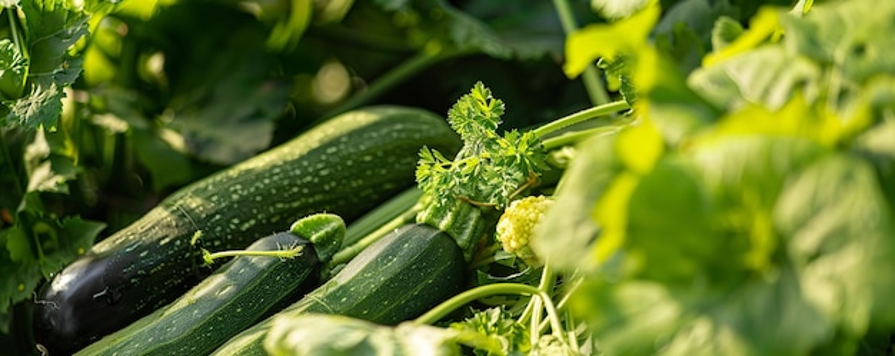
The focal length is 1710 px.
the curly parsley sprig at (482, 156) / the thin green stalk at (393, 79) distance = 331 millimetres.
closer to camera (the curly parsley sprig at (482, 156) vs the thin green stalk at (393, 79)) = The curly parsley sprig.
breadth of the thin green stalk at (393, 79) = 10 millimetres.
